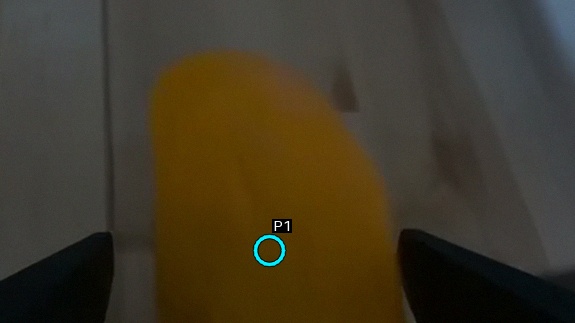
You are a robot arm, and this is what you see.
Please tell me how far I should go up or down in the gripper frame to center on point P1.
12 mm up
